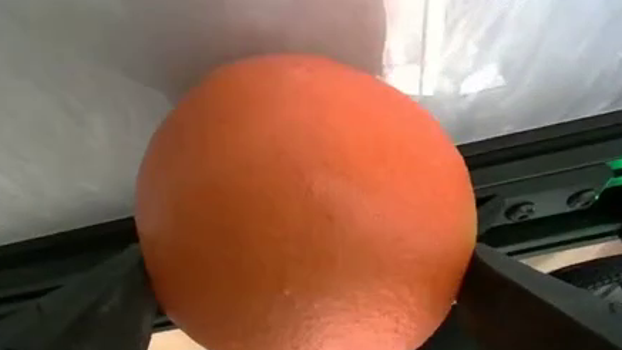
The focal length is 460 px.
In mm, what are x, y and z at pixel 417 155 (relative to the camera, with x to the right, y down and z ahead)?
(20, -4, 92)

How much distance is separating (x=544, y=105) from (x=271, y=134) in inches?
3.68

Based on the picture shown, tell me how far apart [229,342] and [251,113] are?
0.157 ft

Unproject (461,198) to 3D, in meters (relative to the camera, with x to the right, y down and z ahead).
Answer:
(0.030, 0.005, 0.098)

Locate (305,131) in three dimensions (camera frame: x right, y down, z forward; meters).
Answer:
(-0.001, -0.008, 0.086)

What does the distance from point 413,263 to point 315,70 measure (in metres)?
0.042

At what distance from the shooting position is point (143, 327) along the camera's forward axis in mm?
93

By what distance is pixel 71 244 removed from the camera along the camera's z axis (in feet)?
0.496

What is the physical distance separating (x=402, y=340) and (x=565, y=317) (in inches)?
1.25

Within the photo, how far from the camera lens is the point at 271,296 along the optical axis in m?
0.090

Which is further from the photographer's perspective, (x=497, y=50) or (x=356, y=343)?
(x=497, y=50)

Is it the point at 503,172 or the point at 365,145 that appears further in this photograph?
the point at 503,172

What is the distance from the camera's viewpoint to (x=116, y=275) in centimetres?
8.3

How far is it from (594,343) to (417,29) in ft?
0.238

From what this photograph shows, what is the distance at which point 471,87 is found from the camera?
0.129 m

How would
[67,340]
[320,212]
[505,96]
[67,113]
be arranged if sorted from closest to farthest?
[67,340], [320,212], [67,113], [505,96]

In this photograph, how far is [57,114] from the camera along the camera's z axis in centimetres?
11.0

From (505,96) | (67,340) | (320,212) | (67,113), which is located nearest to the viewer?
(67,340)

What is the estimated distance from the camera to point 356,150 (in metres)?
0.087

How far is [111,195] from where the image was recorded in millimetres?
139

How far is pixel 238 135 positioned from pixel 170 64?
3.3 cm

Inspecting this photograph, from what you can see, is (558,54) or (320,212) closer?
(320,212)

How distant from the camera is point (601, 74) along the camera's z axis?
134mm
